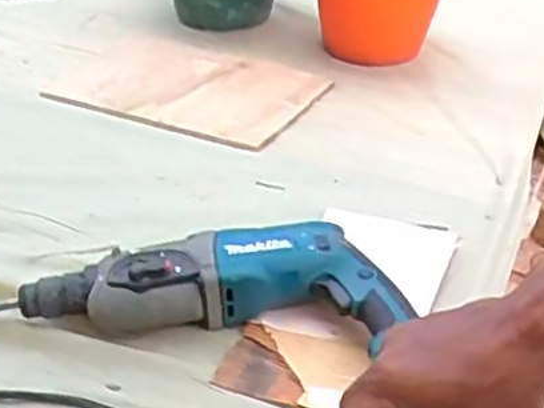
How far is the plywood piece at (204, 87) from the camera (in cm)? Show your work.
Edges: (41, 94), (332, 83)
Real size ≈ 45.2 cm
Size in pixels = sqrt((332 - 41)^2 + (94 - 83)^2) = 291 px
Focal length ≈ 810 px
Distance = focal length * real size / size in pixels = 810 * 45.2 / 291 = 125.8 cm
